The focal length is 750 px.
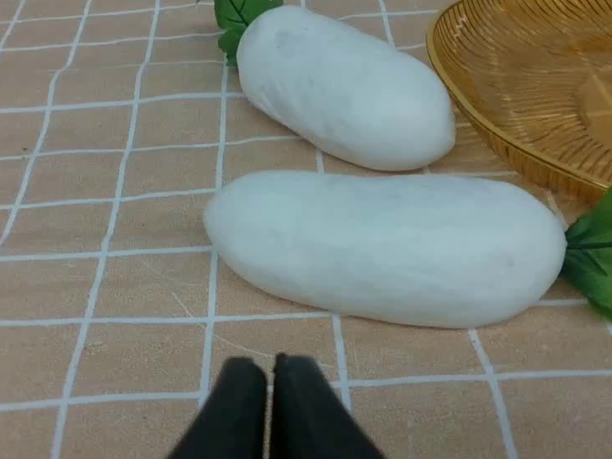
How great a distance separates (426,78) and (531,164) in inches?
2.28

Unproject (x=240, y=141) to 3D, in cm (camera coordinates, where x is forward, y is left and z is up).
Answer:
(37.6, 3.3, 4.4)

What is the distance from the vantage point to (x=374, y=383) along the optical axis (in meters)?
0.260

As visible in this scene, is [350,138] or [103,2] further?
[103,2]

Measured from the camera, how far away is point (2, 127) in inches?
15.58

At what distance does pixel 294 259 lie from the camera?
27.2 centimetres

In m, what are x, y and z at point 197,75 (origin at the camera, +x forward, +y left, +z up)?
(0.426, 0.062, 0.088)

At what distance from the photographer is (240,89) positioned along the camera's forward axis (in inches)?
16.22

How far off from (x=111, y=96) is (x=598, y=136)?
25.1 centimetres

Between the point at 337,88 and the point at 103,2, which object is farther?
the point at 103,2

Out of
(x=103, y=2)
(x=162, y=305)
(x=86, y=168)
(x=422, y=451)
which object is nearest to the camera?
(x=422, y=451)

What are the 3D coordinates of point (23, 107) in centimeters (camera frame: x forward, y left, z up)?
(40.8, 15.7, 6.8)

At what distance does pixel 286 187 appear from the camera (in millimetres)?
287

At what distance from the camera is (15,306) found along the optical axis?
296mm

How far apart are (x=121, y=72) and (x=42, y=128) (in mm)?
63

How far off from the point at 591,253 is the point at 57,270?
20.7 centimetres

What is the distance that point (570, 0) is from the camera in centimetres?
42.7

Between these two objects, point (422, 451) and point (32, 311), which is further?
point (32, 311)

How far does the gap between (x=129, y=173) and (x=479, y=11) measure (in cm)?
20.2

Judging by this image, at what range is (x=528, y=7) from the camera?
0.423 m

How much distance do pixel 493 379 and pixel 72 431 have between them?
0.469ft

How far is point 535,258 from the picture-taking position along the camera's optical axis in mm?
258

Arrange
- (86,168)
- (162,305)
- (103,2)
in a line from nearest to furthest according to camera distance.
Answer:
1. (162,305)
2. (86,168)
3. (103,2)
